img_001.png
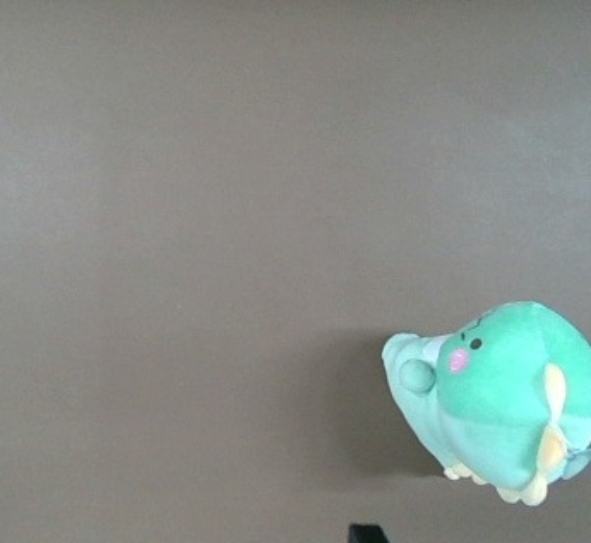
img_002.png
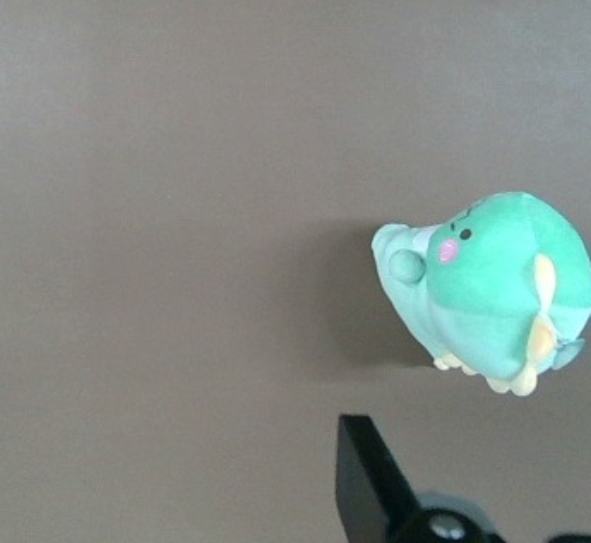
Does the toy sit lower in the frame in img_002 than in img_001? no
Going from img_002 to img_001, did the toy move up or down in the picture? down
